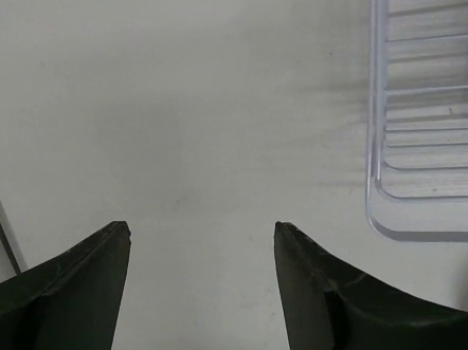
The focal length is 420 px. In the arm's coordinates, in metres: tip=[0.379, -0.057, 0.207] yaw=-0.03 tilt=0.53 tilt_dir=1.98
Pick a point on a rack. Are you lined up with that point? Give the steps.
Rack: at (460, 131)
Spot straight below the gripper: (267, 107)
Gap right in the image ≈ 0.138 m
Gap up in the image ≈ -0.011 m
Image right, in the arm's axes = (cos(yaw), sin(yaw)) = (cos(-0.03), sin(-0.03)) = (1.000, -0.030)
Image up, in the arm's axes = (-sin(yaw), cos(yaw)) = (0.030, 1.000)
Move = gap right × image right + gap up × image up = 0.138 × (1.000, -0.030) + (-0.011) × (0.030, 1.000) = (0.138, -0.015) m
New position = tip + move = (0.379, -0.057) + (0.138, -0.015) = (0.517, -0.072) m
Length of the move = √(0.138² + (-0.015)²) = 0.139 m
Lined up (within 0.02 m)? 0.139 ≥ 0.02, so no
